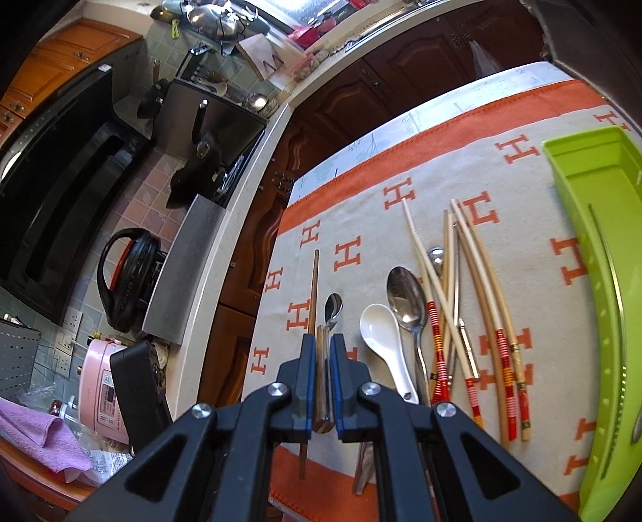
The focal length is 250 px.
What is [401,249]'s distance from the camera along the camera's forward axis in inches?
10.54

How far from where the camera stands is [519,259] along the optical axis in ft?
0.532

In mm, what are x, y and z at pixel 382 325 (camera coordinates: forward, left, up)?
(245, -63, -51)

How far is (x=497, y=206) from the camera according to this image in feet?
0.632

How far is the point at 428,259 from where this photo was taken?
0.222 metres

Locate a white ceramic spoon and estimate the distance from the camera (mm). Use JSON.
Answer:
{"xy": [381, 337], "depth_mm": 237}

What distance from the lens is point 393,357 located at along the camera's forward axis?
21.1 centimetres

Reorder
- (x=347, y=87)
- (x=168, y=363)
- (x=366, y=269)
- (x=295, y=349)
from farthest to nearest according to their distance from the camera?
(x=347, y=87) > (x=168, y=363) > (x=295, y=349) > (x=366, y=269)

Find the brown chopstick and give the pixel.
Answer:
[314, 289]

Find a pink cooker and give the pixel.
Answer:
[105,392]

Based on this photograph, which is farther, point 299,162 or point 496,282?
point 299,162

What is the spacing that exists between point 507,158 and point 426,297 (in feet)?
0.635

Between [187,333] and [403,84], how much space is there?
1.015m

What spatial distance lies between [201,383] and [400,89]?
1076mm

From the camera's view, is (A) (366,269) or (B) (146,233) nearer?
(A) (366,269)

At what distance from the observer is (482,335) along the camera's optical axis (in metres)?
0.167

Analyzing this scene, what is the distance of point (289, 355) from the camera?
33.3 centimetres

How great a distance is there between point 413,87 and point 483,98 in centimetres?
58.9

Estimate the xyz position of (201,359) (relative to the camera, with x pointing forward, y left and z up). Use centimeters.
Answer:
(40.6, 22.7, -15.5)

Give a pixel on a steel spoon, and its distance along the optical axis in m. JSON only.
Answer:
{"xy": [407, 300], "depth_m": 0.218}

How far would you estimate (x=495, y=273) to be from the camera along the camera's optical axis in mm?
177
